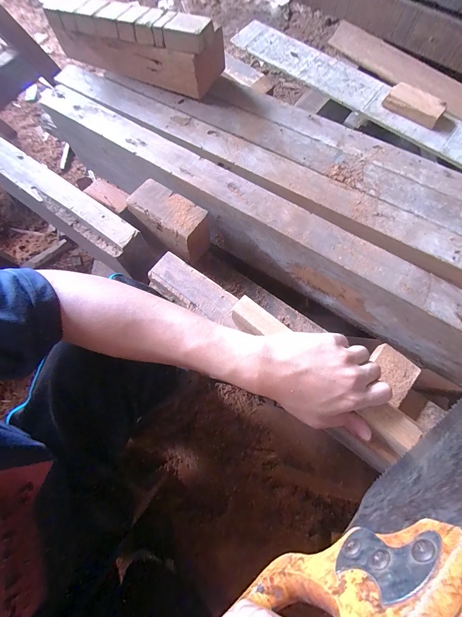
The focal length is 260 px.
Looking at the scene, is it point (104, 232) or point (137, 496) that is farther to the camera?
point (137, 496)

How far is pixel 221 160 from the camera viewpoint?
0.403m

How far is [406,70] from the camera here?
2.291 ft

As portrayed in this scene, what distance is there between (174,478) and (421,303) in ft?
2.072

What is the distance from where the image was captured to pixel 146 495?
0.599 m

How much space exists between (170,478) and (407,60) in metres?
1.248

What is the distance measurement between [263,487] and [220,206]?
23.56 inches

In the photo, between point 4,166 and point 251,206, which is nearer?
point 251,206

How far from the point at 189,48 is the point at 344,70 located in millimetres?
520

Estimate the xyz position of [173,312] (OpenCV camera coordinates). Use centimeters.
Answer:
(-5.6, 0.4, 25.5)

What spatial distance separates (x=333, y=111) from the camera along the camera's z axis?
0.660 m

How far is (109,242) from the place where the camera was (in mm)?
368

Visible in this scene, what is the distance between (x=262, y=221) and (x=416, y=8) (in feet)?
2.672

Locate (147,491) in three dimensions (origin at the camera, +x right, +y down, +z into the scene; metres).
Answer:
(-0.192, 0.421, 0.603)

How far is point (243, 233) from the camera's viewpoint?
0.419 m

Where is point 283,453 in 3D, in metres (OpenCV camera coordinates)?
(0.123, 0.336, 0.607)

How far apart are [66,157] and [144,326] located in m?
1.183

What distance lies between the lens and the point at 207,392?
657 mm

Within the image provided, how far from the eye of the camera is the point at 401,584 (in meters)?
0.132

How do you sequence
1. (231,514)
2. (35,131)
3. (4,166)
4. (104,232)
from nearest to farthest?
(104,232) < (4,166) < (231,514) < (35,131)

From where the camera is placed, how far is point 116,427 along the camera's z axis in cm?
62.8

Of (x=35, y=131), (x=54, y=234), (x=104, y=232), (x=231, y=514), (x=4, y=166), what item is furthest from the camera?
(x=35, y=131)

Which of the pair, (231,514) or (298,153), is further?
(231,514)
